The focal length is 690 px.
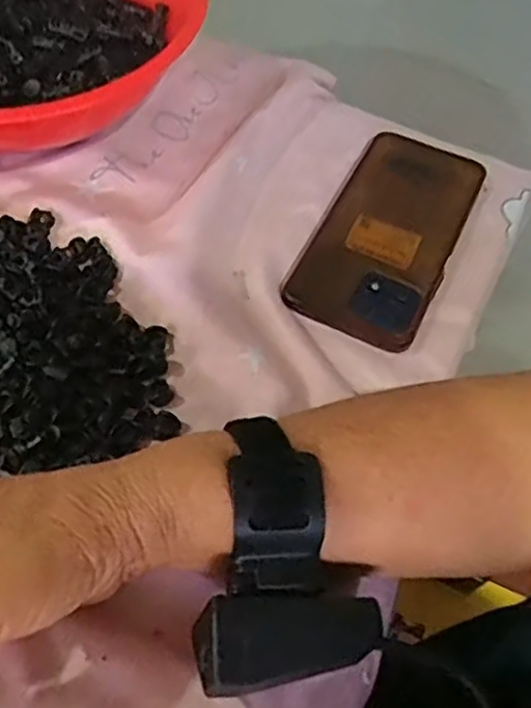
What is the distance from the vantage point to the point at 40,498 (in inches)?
9.77

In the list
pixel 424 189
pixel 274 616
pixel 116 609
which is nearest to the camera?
pixel 274 616

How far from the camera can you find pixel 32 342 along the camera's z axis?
0.349 meters

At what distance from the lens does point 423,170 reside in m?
0.457

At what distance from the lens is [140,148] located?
44.8 cm

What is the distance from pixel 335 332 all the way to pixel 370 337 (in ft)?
0.063

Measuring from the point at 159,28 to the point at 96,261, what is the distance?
7.11 inches

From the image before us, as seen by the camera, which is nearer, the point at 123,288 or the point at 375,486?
the point at 375,486

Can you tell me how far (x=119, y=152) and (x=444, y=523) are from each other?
0.988 feet

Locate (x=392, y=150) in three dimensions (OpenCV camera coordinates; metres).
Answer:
(0.084, -0.136, 0.469)

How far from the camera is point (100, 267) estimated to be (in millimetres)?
387

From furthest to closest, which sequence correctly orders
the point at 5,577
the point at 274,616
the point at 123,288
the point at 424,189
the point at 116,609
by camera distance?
the point at 424,189
the point at 123,288
the point at 116,609
the point at 274,616
the point at 5,577

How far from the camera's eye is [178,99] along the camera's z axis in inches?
18.55

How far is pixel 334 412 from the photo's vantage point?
0.304 metres

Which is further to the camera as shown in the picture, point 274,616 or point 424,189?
point 424,189

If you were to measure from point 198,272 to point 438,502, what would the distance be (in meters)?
0.175

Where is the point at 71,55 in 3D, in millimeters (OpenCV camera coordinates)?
(-124, -191, 426)

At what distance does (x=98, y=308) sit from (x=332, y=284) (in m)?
0.132

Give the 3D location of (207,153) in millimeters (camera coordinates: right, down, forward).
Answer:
(-38, -132, 449)

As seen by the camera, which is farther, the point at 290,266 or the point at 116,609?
the point at 290,266

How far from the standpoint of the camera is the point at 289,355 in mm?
369

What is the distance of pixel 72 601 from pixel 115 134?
31.0 cm

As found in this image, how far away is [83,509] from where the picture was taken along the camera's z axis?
0.250 metres
